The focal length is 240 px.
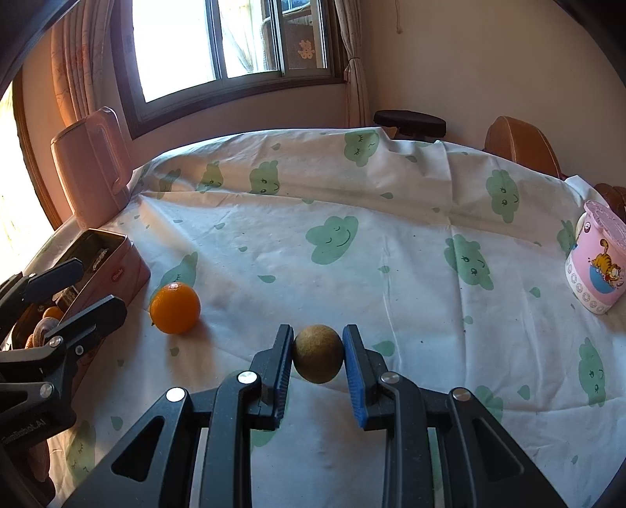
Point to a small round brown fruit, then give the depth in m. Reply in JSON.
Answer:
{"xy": [317, 353], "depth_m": 0.102}

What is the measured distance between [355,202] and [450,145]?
151 mm

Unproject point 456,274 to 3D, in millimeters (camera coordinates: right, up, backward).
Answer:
(111, -4, -168)

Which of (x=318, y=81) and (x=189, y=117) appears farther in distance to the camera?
(x=318, y=81)

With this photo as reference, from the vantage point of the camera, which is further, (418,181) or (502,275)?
(418,181)

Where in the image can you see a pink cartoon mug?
(596, 269)

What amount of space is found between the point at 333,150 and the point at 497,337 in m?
0.253

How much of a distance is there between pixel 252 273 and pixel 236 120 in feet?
4.490

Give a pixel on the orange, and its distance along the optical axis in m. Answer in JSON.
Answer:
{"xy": [175, 308], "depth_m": 0.140}

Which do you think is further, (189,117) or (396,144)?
(189,117)

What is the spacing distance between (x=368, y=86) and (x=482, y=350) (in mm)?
2545

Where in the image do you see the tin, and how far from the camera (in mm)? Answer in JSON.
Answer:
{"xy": [129, 269], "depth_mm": 175}

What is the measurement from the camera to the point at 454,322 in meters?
0.138

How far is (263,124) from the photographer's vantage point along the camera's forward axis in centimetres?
132.2

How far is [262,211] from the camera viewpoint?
0.254m

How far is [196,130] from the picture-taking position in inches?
39.42

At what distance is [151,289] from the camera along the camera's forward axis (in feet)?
0.611

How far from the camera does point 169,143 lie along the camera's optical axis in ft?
3.008

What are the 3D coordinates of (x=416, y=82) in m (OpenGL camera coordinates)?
(0.917, 1.694, -1.540)

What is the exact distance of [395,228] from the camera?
21.4 cm

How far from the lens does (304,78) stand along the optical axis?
1.379m
